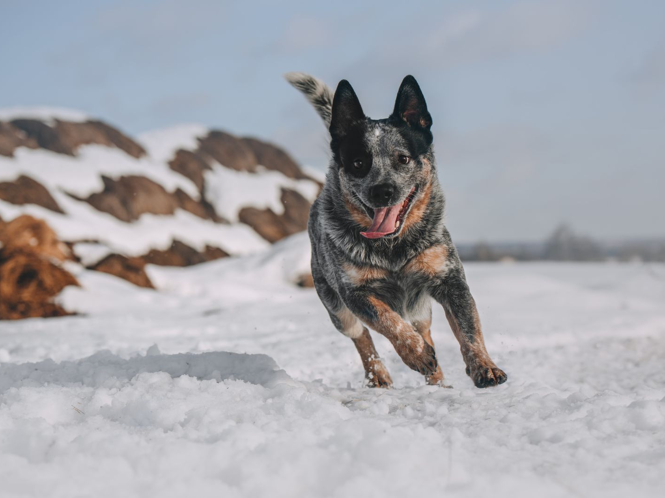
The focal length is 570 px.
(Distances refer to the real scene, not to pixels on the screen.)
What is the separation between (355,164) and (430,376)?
144 centimetres

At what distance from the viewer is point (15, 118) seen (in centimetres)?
1596

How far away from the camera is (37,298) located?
7.59m

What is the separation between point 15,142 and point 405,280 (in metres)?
14.1

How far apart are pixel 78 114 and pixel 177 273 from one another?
9.72 metres

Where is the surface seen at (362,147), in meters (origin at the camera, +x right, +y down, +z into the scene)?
(0.18, -0.61, 3.39)

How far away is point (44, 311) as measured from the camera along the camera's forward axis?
754cm

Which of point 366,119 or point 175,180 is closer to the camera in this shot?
point 366,119

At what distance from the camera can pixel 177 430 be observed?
2232 millimetres

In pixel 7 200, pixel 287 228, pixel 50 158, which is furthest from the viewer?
pixel 287 228

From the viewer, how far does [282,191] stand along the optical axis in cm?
1888

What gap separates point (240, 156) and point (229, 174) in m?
1.38

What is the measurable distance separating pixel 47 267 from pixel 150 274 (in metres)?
2.17

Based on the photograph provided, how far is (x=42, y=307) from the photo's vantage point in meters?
7.56

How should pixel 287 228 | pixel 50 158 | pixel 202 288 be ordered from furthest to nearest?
pixel 287 228, pixel 50 158, pixel 202 288

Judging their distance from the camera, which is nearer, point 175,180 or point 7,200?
point 7,200

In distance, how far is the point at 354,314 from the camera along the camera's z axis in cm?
339

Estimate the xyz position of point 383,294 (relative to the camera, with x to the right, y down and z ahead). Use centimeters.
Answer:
(31, 28, 348)

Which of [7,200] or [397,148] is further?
[7,200]

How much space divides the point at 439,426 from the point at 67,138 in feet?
52.5

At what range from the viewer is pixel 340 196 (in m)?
3.57

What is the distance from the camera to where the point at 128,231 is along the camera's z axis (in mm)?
13290

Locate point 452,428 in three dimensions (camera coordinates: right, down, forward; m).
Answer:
(0.47, 0.71, 2.24)
